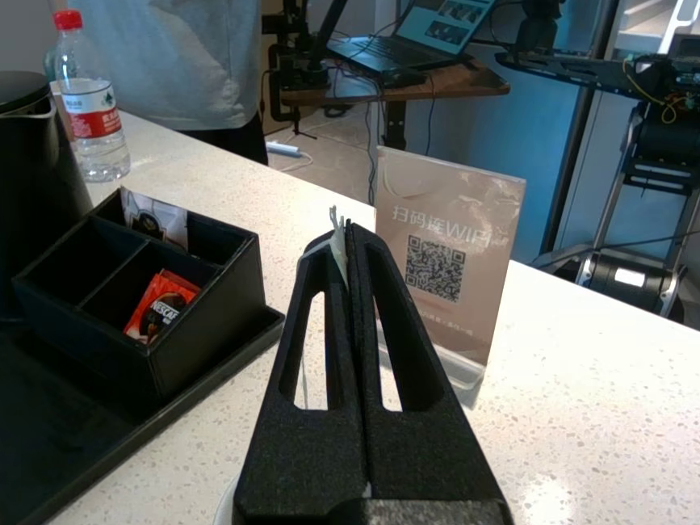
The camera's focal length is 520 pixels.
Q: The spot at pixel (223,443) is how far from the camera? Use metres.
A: 0.352 m.
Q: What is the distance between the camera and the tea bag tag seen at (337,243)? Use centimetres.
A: 11.0 cm.
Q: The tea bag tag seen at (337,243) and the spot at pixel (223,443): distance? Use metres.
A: 0.287 m.
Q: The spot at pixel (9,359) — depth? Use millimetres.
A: 405 mm.
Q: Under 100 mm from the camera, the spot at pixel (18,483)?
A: No.
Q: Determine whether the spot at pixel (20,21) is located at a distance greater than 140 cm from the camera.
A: Yes.
